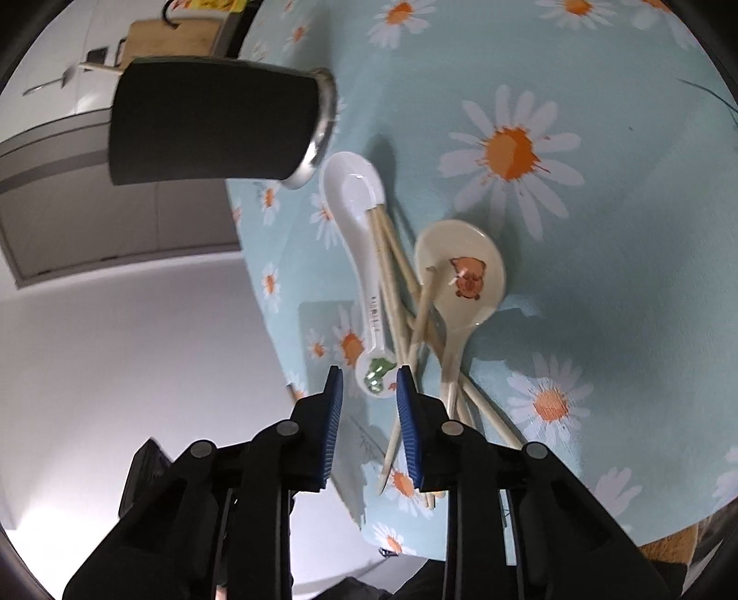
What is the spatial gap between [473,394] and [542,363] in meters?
0.037

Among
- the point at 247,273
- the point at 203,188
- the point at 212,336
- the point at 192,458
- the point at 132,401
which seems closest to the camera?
the point at 192,458

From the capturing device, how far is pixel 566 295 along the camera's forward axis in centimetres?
8.5

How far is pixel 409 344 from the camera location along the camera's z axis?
14.7cm

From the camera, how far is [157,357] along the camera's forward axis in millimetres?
1113

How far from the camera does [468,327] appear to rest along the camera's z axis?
11.7 cm

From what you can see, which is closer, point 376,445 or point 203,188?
point 376,445

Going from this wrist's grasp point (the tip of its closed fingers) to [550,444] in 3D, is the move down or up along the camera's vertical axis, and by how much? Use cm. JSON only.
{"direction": "down", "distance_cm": 2.3}

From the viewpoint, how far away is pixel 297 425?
8.1cm

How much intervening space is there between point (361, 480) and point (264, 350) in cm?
134.3

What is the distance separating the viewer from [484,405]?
0.117 metres

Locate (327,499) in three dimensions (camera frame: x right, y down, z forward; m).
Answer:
(-0.155, 0.777, 0.942)

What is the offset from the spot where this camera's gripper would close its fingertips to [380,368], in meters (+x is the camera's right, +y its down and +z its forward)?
(0.007, -0.001, 0.030)

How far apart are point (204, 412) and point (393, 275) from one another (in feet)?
4.382

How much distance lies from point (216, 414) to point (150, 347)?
19.14 inches

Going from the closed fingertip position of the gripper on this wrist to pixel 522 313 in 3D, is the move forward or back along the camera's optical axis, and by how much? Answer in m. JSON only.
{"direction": "back", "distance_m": 0.029}

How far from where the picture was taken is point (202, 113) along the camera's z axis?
0.127m

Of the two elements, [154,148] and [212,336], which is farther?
[212,336]

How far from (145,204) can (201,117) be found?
53.93 inches

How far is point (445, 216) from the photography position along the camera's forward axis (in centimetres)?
12.3

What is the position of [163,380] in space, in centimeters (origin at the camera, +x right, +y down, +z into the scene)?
(-97.5, 35.4, 107.5)

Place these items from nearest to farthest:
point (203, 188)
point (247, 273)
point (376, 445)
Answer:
point (376, 445), point (203, 188), point (247, 273)

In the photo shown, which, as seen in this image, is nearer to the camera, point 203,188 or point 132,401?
point 132,401

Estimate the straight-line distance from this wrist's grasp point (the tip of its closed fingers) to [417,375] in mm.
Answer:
34

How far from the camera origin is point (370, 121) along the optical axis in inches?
5.85

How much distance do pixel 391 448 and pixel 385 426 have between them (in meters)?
0.017

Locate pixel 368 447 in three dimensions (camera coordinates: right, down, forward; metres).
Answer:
(0.002, 0.109, 0.202)
